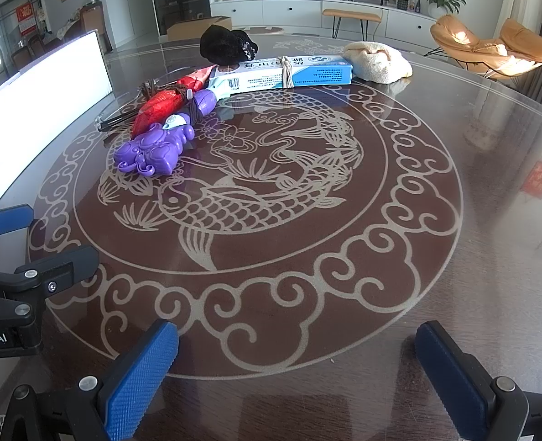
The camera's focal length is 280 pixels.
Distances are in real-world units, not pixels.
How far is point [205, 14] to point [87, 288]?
Straight line: 3336 mm.
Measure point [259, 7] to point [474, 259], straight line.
It's about 3010 mm.
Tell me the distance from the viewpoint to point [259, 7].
Roughly 2208 mm.
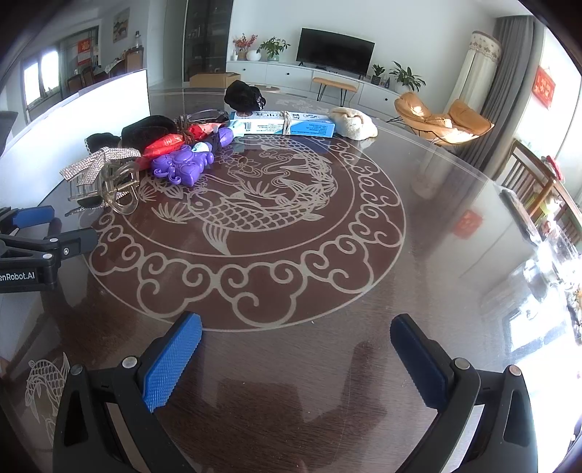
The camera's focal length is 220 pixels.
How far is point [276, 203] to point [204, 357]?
Straight line: 127 mm.
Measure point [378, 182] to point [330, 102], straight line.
It's about 2577 mm.
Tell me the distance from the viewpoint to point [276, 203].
Roughly 180 mm.
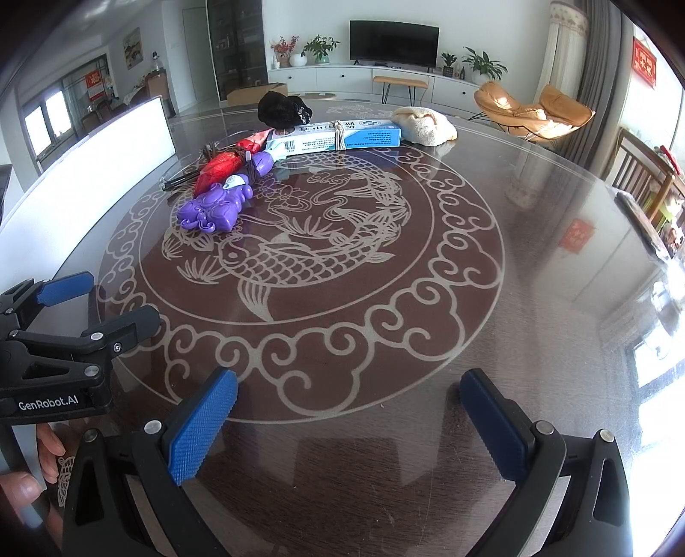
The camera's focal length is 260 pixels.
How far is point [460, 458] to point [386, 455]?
Straight line: 33 mm.
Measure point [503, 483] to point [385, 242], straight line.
It's about 152 mm.
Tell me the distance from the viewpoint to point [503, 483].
Roughly 80 mm.
